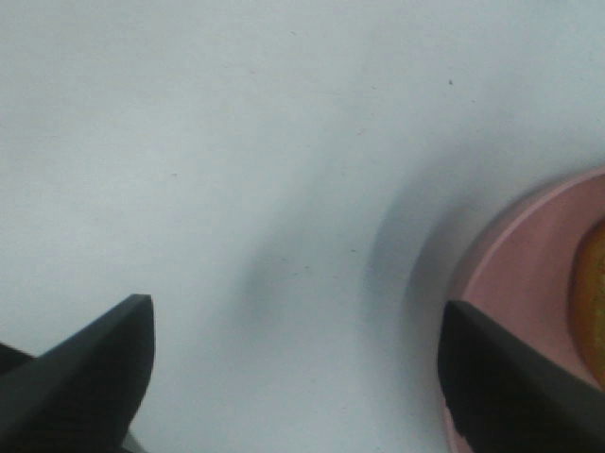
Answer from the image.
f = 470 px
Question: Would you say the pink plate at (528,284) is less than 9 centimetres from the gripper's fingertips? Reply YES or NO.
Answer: NO.

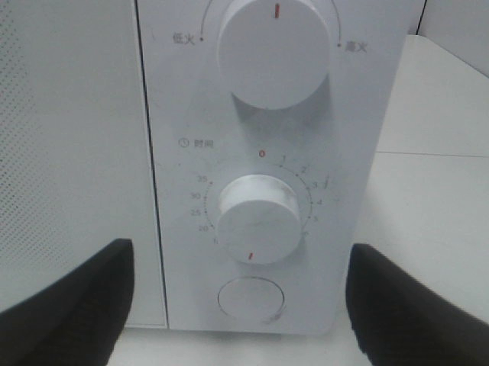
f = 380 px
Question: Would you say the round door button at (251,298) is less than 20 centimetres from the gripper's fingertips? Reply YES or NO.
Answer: YES.

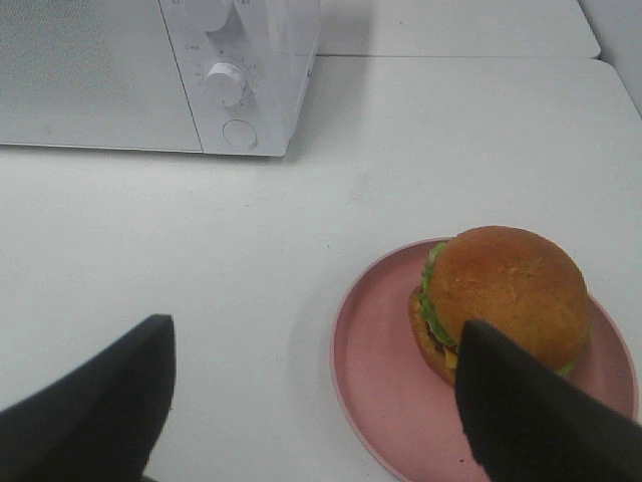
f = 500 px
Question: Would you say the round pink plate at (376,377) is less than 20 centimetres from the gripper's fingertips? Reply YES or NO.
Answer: NO.

